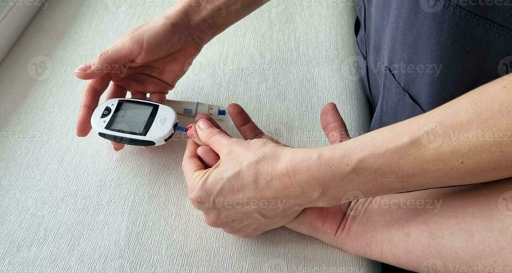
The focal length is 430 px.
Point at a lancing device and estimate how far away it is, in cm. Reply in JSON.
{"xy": [197, 108], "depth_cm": 45.8}
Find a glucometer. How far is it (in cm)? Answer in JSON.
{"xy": [135, 122], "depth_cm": 42.4}
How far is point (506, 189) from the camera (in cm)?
32.9
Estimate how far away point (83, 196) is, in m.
0.406
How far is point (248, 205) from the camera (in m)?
0.371
